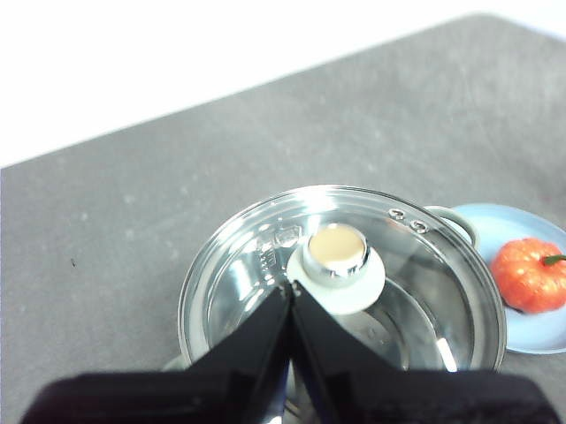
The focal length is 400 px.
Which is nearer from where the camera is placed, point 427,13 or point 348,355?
point 348,355

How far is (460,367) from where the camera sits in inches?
12.31

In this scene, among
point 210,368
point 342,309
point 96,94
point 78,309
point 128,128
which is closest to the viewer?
point 210,368

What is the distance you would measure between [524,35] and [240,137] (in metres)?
0.72

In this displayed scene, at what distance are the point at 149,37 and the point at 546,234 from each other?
665 mm

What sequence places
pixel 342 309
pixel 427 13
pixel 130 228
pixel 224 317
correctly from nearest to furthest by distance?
1. pixel 342 309
2. pixel 224 317
3. pixel 130 228
4. pixel 427 13

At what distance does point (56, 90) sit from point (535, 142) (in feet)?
2.56

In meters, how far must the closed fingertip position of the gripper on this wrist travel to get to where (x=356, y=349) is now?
0.04

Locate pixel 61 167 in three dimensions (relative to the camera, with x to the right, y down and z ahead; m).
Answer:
(-0.382, -0.076, 0.676)

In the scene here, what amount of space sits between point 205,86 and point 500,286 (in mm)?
623

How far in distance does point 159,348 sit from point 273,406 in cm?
38.2

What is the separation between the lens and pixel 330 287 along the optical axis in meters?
0.27

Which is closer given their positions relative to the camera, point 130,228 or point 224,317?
point 224,317

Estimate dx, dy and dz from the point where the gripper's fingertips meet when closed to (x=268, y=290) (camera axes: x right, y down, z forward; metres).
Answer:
(-0.022, 0.045, 0.264)

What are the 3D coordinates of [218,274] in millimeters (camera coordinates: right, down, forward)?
(-62, 54, 351)

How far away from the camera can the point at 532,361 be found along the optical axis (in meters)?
0.41

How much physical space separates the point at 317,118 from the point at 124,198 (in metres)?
0.36

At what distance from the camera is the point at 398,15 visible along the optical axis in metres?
0.93

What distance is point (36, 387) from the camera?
0.41 m

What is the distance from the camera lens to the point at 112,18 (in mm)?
632

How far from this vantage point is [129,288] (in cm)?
49.6

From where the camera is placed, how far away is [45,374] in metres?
0.42

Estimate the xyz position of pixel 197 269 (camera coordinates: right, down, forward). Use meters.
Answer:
(-0.077, 0.048, 0.336)

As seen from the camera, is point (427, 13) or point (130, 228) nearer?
point (130, 228)

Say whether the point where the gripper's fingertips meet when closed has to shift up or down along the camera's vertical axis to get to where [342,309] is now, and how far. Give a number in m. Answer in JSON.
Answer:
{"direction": "down", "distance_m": 0.035}

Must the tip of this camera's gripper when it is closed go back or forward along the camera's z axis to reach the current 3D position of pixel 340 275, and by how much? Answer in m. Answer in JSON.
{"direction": "forward", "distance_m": 0.139}

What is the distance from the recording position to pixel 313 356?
0.274ft
